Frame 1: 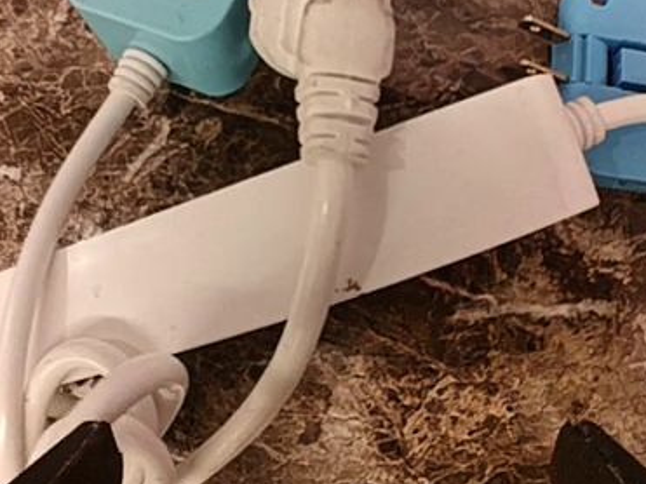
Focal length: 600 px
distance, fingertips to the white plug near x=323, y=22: 8 cm
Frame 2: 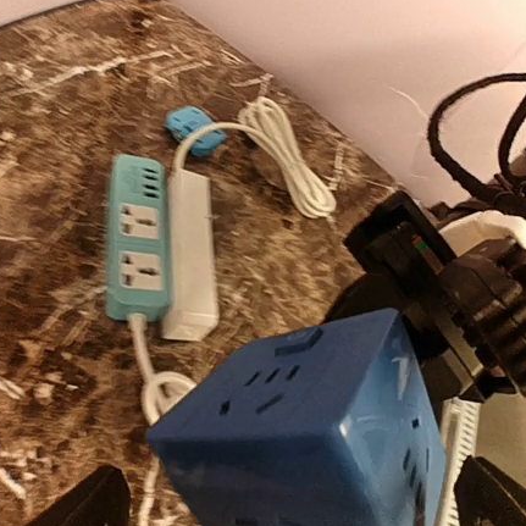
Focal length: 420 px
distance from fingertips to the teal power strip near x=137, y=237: 29 cm
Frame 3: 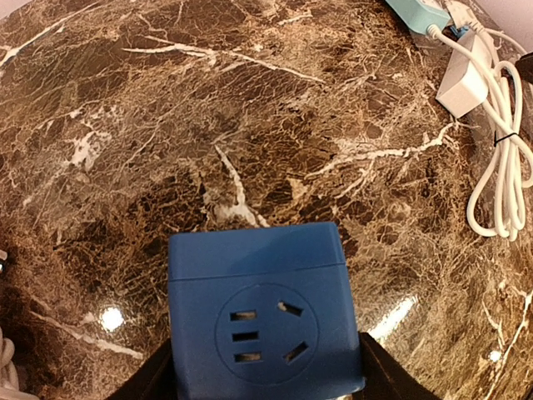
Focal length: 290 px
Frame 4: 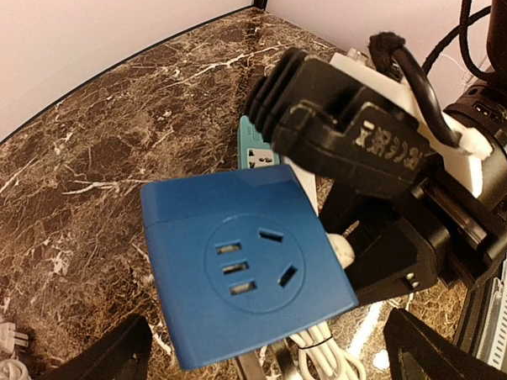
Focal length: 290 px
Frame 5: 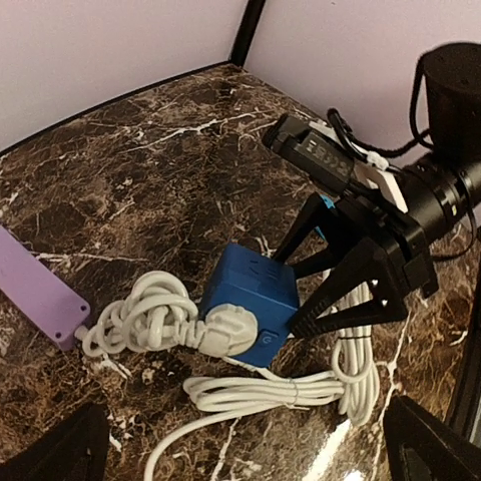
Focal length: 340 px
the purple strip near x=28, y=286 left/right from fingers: 22 cm to the left
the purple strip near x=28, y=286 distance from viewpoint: 30 cm
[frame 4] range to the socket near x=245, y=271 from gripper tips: 3 cm
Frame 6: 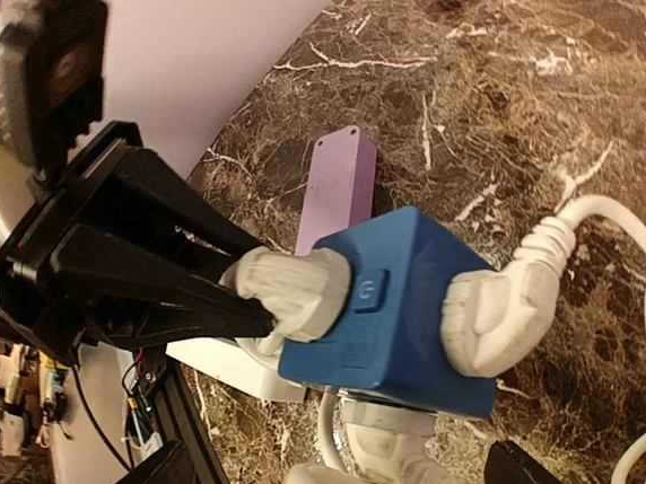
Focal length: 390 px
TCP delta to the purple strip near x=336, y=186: 0 cm to the left, 2 cm up and 25 cm forward
